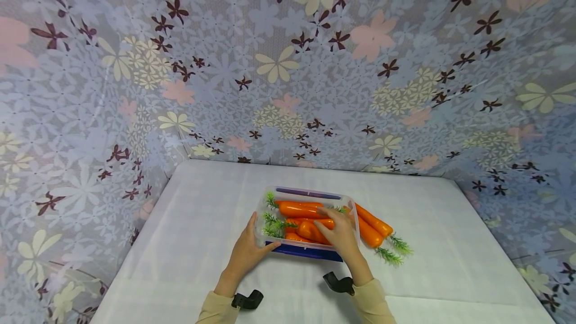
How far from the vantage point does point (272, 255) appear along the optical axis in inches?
21.79

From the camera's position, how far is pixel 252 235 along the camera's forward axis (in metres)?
0.520

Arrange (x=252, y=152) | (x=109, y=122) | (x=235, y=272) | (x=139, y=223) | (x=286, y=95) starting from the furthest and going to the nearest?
1. (x=252, y=152)
2. (x=139, y=223)
3. (x=286, y=95)
4. (x=235, y=272)
5. (x=109, y=122)

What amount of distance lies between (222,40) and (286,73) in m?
0.145

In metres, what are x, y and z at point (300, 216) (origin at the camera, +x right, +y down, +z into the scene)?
(0.051, 0.162, 0.581)

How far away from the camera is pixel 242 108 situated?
0.577 m

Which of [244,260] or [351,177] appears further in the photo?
[351,177]

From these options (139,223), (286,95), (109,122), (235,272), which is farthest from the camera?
(139,223)

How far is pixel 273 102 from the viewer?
21.58 inches

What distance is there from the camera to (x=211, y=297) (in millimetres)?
438

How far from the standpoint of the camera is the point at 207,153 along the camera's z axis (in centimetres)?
77.5

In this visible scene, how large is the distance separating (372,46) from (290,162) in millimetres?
473

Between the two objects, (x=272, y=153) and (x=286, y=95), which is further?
(x=272, y=153)

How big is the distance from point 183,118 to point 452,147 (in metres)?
0.819

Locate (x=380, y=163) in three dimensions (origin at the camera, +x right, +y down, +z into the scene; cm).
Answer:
(33.6, 0.9, 73.9)

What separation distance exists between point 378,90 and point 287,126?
9.80 inches

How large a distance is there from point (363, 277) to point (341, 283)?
0.062 m

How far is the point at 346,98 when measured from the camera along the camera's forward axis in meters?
0.515

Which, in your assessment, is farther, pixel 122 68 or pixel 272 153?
pixel 272 153

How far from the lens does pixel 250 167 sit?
80.0cm

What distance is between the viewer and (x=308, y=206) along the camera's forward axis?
2.008 feet

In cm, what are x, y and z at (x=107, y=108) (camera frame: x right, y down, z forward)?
(-32.9, -11.1, 41.1)

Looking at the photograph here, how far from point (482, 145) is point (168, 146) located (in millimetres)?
955
